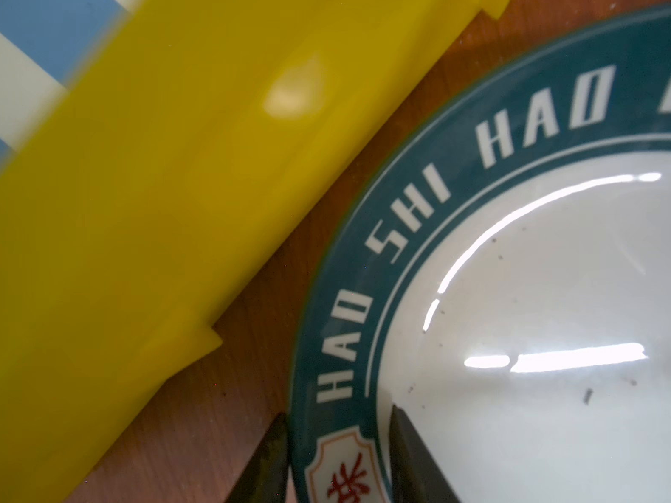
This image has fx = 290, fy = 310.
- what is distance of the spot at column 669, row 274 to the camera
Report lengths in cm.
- 8.6 centimeters.
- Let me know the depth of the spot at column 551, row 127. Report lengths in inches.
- Roughly 3.1 inches from the viewpoint.
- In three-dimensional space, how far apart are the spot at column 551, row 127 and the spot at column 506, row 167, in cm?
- Looks like 1.4 centimeters.
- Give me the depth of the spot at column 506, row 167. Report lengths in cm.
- Its depth is about 8.4 centimeters.
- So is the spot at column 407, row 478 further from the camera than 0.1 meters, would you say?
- no
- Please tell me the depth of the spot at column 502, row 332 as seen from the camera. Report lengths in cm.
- About 9.6 centimeters.
